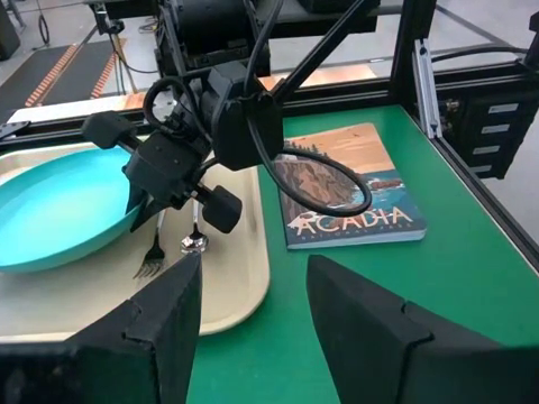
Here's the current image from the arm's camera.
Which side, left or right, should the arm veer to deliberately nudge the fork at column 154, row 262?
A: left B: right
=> A
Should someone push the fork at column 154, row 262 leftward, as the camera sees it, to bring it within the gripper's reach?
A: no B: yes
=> A
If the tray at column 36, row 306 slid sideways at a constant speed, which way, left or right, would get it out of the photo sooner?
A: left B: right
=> A
